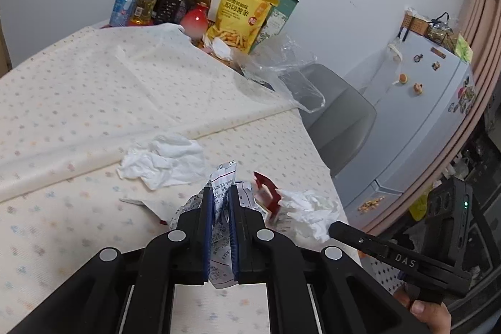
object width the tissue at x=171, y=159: 59 mm.
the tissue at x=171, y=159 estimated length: 103 mm.
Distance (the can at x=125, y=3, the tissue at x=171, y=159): 555 mm.
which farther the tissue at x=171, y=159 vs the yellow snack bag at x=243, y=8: The yellow snack bag.
